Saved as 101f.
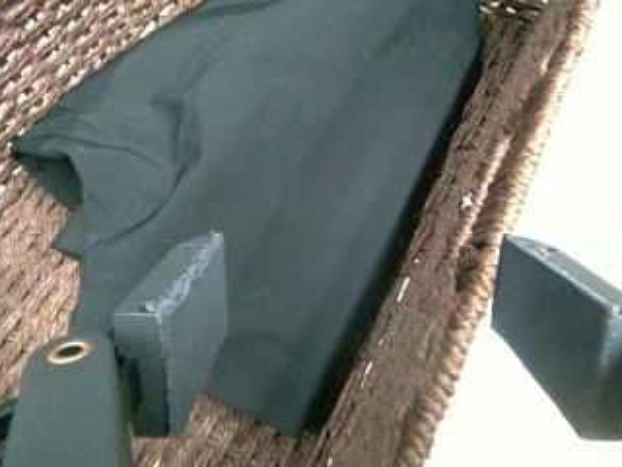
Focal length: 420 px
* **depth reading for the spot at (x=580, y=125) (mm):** 290
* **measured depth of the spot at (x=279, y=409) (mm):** 204
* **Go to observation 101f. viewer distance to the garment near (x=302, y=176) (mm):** 232
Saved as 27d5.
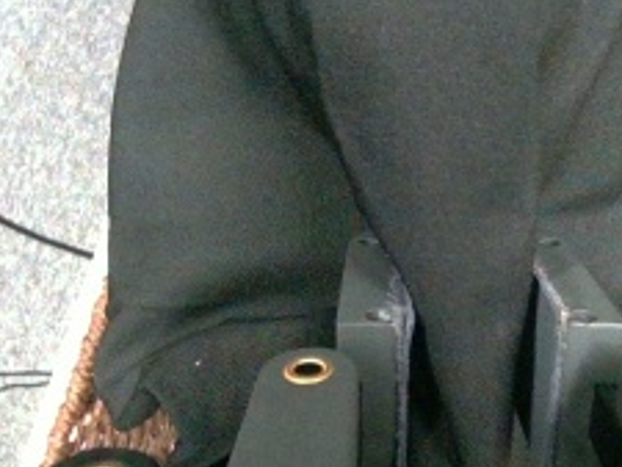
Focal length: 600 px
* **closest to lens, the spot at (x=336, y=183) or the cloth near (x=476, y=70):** cloth near (x=476, y=70)
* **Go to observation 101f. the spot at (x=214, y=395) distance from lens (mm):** 210
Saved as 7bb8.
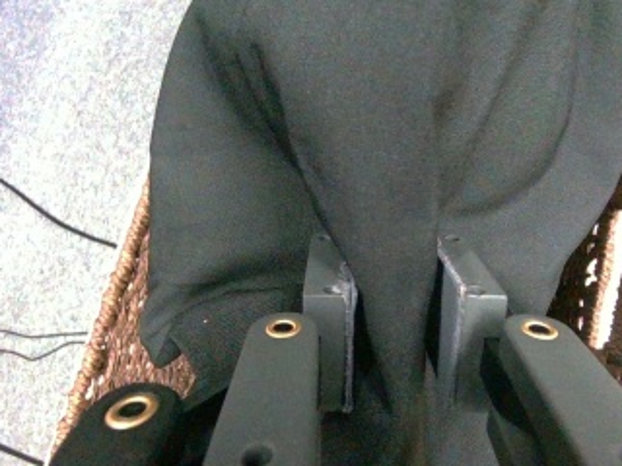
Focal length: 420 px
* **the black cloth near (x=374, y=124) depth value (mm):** 73
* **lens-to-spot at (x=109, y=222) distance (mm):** 1150
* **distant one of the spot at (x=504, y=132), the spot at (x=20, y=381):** spot at (x=20, y=381)
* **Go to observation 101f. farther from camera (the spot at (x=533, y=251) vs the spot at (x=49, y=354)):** spot at (x=533, y=251)
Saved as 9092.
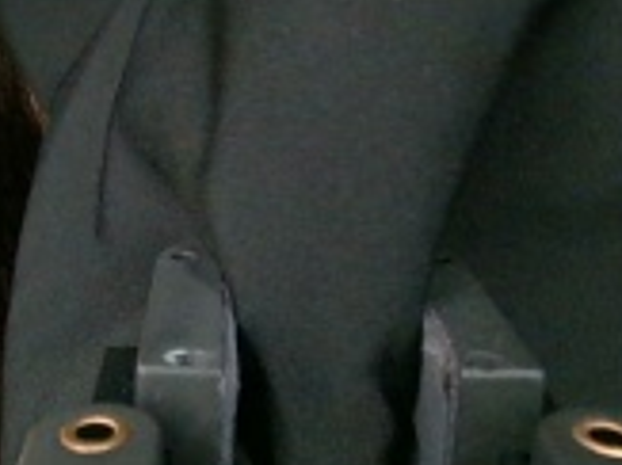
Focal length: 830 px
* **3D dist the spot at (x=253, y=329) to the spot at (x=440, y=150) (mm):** 29
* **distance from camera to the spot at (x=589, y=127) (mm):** 134
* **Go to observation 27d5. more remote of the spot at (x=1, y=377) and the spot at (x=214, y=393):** spot at (x=1, y=377)
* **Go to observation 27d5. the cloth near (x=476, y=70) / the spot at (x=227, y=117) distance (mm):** 45
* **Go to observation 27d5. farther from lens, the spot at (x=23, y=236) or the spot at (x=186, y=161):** spot at (x=23, y=236)
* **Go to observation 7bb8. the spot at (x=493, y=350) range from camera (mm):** 68
